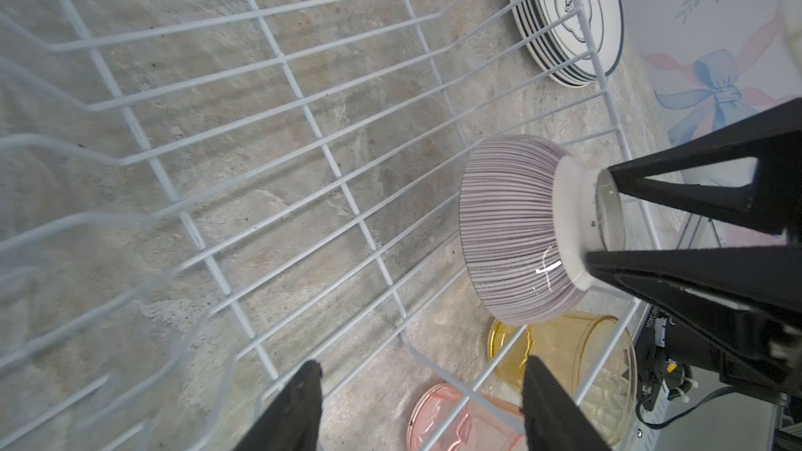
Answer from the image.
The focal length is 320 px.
Suppose the dish rack @ (81,262) and a cup placed at the exact middle of the image trade positions. Which way does the dish rack @ (81,262) travel, right or left? Answer: right
If the robot grabbed at the view's centre and missed the dish rack @ (81,262), which way should the next attempt move, left or right? Answer: left
